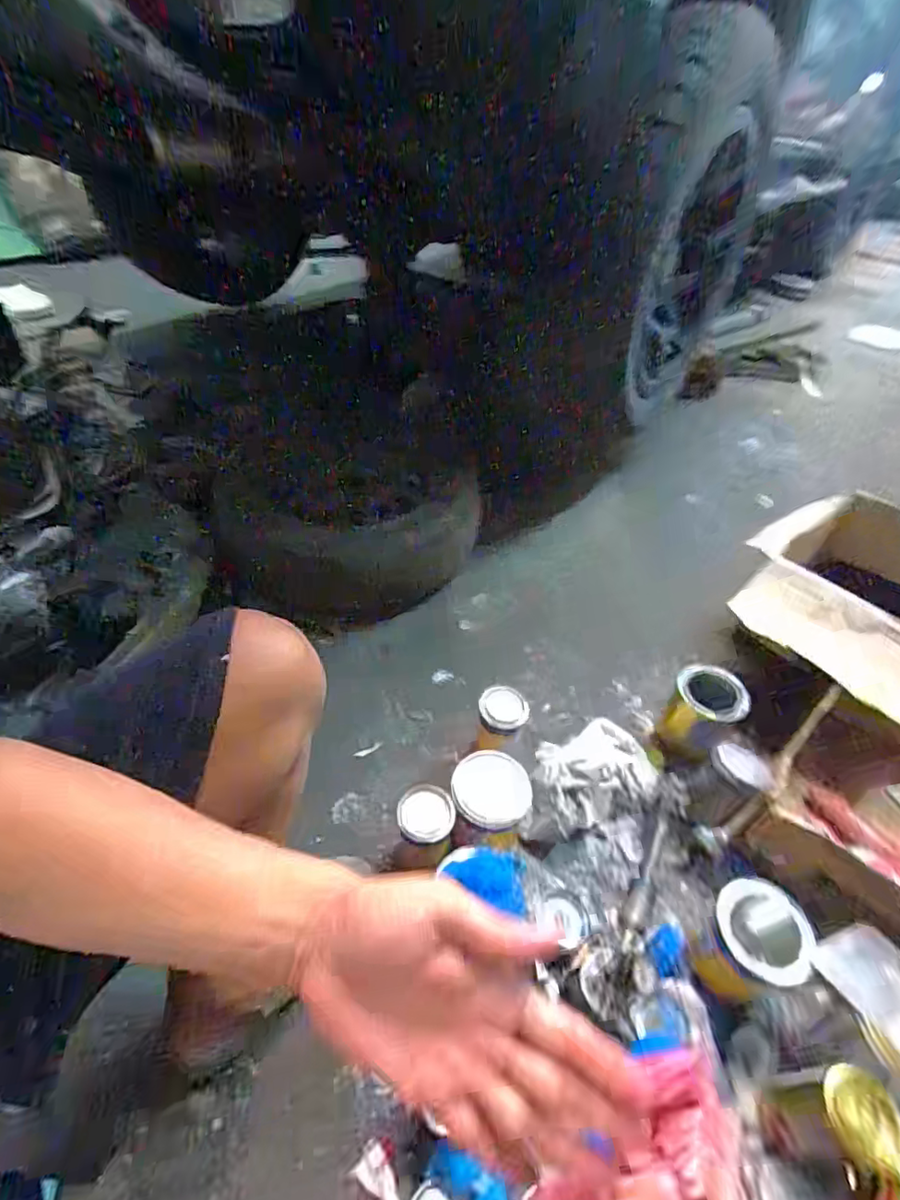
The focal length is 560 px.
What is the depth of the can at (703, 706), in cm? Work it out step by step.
Edge pixels: (658, 747), (737, 676)
True size ≈ 17.8 cm
Apparent size = √((737 - 658)² + (747 - 676)²) = 106 px
Distance = focal length · true size / apparent size = 560 · 17.8 / 106 = 94.0 cm
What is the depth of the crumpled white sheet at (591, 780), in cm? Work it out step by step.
Edge pixels: (523, 827), (659, 775)
True size ≈ 23.0 cm
Apparent size = √((659 - 523)² + (827 - 775)²) = 146 px
Distance = focal length · true size / apparent size = 560 · 23.0 / 146 = 88.2 cm
